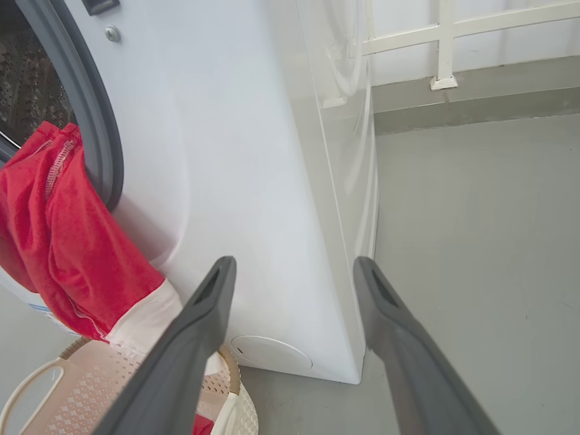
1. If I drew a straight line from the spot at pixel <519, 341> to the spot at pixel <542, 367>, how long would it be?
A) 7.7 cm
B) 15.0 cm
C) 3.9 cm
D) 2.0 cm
C) 3.9 cm
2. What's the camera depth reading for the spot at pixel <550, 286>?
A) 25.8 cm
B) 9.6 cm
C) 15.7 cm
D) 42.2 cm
D) 42.2 cm
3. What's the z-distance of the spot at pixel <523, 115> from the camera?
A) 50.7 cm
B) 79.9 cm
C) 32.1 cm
B) 79.9 cm
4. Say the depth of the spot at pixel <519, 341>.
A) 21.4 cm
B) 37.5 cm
B) 37.5 cm
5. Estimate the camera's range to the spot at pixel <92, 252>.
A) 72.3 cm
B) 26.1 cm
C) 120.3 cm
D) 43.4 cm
B) 26.1 cm
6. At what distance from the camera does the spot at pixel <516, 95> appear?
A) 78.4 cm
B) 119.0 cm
A) 78.4 cm
